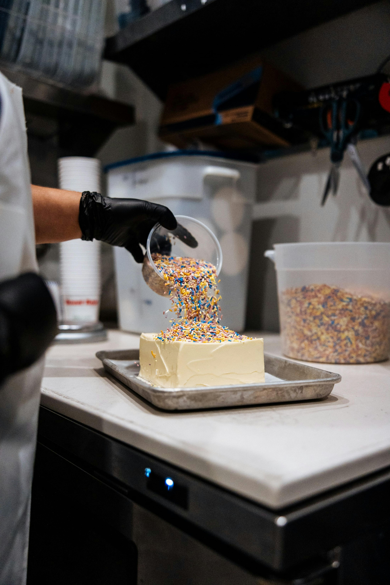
Prompt: How wide does the plastic bowl of sprinkles seen at x=185, y=243 measure?
A) 8.1 cm B) 12.0 cm
Response: B)

Prompt: Could you tell me the width of the large plastic storage container seen at x=196, y=200?
A) 62.2 cm B) 32.2 cm C) 16.7 cm D) 120.2 cm
Response: B)

Prompt: Is the black nitrile glove seen at x=121, y=221 or is the white frosted cake seen at x=201, y=362 the farther one from the camera?
A) the black nitrile glove B) the white frosted cake
Response: A)

Prompt: Pick the farther one: the plastic bowl of sprinkles seen at x=185, y=243 or the cardboard box.
A) the plastic bowl of sprinkles B) the cardboard box
Response: B)

Prompt: In the real world, how long is the white frosted cake seen at x=201, y=362?
A) 17.7 cm B) 10.2 cm
Response: A)

